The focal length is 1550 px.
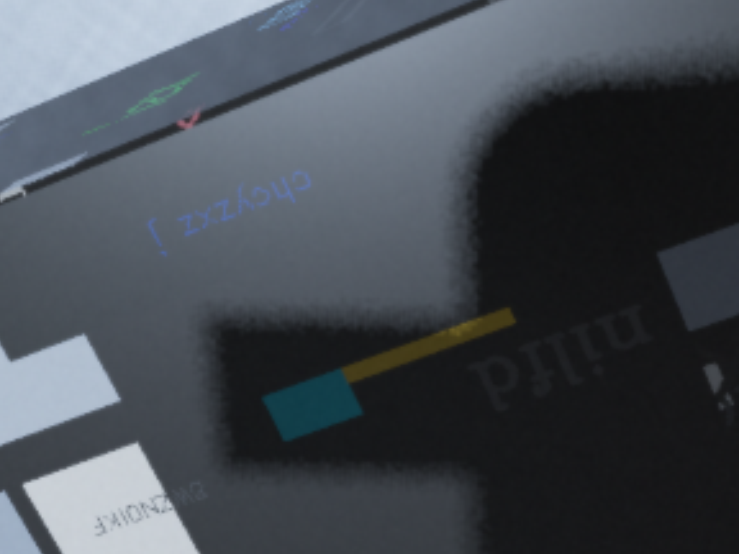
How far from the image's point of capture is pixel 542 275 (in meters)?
0.137

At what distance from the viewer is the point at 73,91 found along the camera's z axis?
0.697ft

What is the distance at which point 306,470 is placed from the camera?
0.148 m

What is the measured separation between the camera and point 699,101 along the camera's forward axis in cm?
12.9

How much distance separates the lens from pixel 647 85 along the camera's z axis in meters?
0.129

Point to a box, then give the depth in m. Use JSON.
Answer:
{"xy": [437, 378], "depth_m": 0.142}
